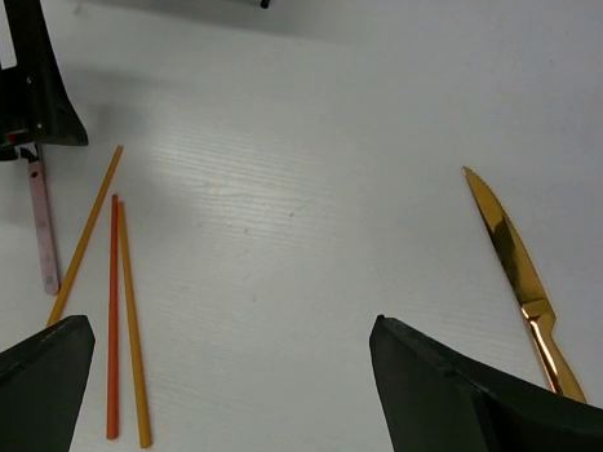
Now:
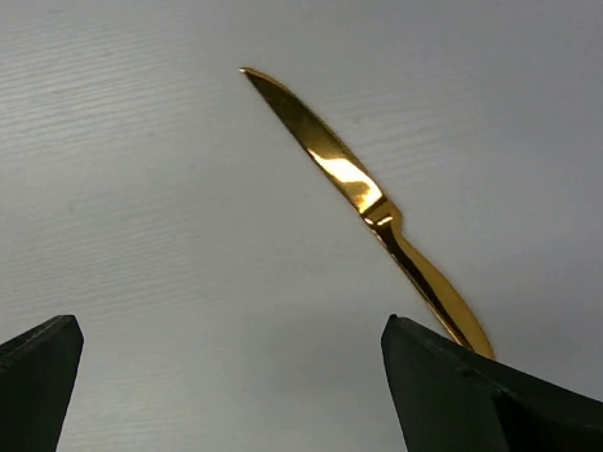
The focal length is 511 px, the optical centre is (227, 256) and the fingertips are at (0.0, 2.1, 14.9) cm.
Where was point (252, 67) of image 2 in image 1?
[470, 167]
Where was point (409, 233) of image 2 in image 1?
[557, 335]
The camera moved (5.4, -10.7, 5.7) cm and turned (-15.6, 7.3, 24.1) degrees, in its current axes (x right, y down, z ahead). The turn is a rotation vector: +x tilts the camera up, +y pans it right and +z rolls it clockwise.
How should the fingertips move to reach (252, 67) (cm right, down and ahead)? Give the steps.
Same point in image 1: (470, 167)
Lens distortion: small
Corrected for the turn = (470, 167) rotated by (15.6, -7.3, -24.1) degrees = (328, -64)
Disparity in y = -64 - 67 = -131 px
Pixels from centre = -64 - 256 = -320 px
Depth = (focal length · move down - pixels from centre · move ahead) / disparity = (511 · (-10.7) - (-320) · 5.7) / (-131) = (-5467.7 - (-1824)) / (-131) = -3643.7 / (-131) = 27.8 cm
Right of the camera = (x - centre x) · depth / focal length = (252 - 227) · 27.8 / 511 = 1.4 cm
Down from the camera = (y - centre y) · depth / focal length = (67 - 256) · 27.8 / 511 = -10.3 cm
From the fingertips = (right, down, depth) - fingertips = (1.4, -10.3, 27.8) - (0.0, 2.1, 14.9) = (1.4, -12.4, 12.9) cm
Between the fingers? no
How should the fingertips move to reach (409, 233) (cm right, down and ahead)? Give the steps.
Same point in image 1: (557, 335)
Lens distortion: small
Corrected for the turn = (557, 335) rotated by (15.6, -7.3, -24.1) degrees = (456, 75)
Disparity in y = 75 - 233 = -158 px
Pixels from centre = 75 - 256 = -181 px
Depth = (focal length · move down - pixels from centre · move ahead) / disparity = (511 · (-10.7) - (-181) · 5.7) / (-158) = (-5467.7 - (-1031.7)) / (-158) = -4436 / (-158) = 28.1 cm
Right of the camera = (x - centre x) · depth / focal length = (409 - 227) · 28.1 / 511 = 10.0 cm
Down from the camera = (y - centre y) · depth / focal length = (233 - 256) · 28.1 / 511 = -1.3 cm
From the fingertips = (right, down, depth) - fingertips = (10.0, -1.3, 28.1) - (0.0, 2.1, 14.9) = (10.0, -3.4, 13.2) cm
Between the fingers? no
